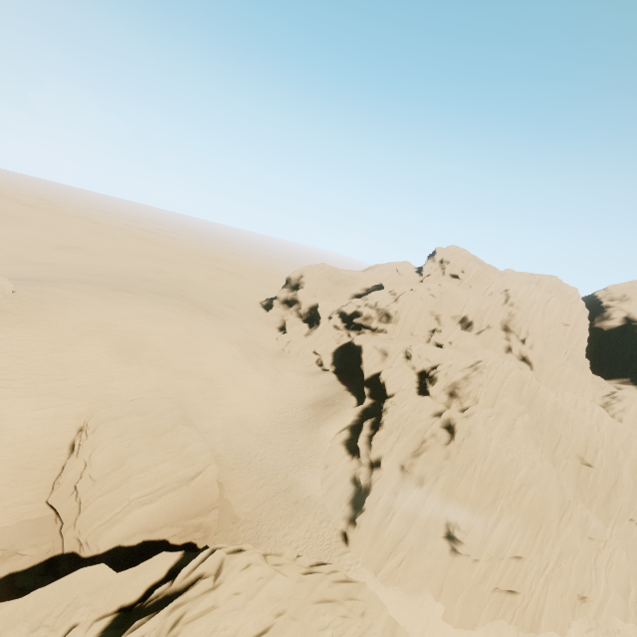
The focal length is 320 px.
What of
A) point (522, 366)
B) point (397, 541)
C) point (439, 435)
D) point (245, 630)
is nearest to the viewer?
point (245, 630)

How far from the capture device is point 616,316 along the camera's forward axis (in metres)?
54.3

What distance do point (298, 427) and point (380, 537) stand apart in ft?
46.3

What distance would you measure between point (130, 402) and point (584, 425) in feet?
146

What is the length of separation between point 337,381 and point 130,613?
127ft

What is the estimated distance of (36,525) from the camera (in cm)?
1736

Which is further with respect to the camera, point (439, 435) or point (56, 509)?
point (439, 435)

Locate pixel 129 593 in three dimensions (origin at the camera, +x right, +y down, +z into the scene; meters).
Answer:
(-5.83, 8.51, 9.84)

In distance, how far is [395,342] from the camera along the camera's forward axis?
46188 mm

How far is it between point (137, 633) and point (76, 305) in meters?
37.4

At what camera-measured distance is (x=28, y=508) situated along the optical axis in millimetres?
17906

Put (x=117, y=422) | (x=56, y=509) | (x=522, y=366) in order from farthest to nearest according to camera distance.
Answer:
1. (x=522, y=366)
2. (x=117, y=422)
3. (x=56, y=509)

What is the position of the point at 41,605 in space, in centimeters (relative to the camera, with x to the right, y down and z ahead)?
(-784, 812, 901)

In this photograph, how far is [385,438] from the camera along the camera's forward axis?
28844mm

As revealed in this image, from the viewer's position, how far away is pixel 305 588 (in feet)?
32.3

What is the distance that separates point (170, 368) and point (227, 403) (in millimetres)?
6885

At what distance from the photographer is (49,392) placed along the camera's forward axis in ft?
78.6

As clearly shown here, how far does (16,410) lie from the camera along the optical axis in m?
21.7

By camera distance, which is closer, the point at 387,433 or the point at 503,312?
the point at 387,433

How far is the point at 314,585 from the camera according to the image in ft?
33.4

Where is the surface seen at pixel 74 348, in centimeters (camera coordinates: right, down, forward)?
(-2222, 276, 2897)

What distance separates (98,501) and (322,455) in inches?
735

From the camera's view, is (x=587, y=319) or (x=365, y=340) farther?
(x=587, y=319)
